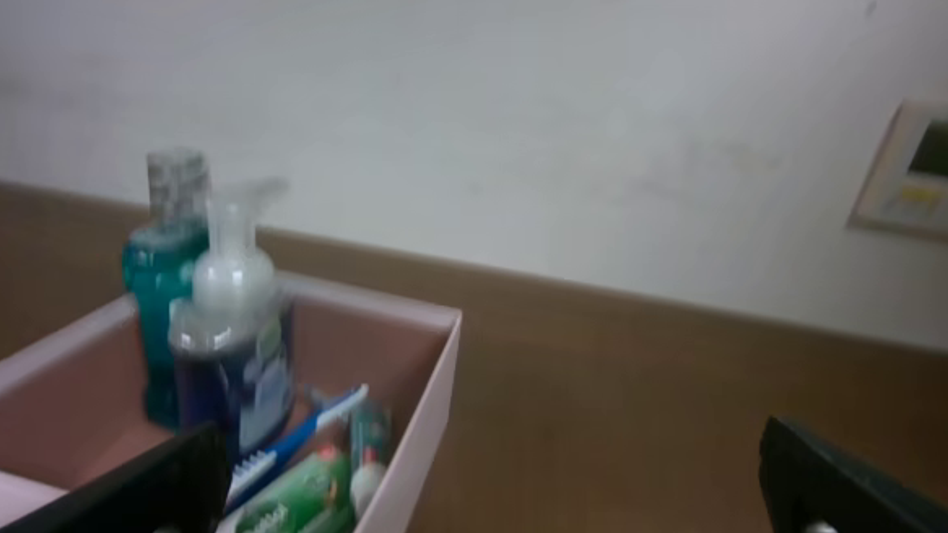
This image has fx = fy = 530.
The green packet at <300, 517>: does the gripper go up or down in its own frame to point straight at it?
Down.
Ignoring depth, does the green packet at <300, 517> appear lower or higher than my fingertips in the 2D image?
Lower.
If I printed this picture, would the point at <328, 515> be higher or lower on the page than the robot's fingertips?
Lower.
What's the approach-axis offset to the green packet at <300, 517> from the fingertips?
4.5 inches.
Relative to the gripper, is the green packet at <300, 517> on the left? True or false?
True.
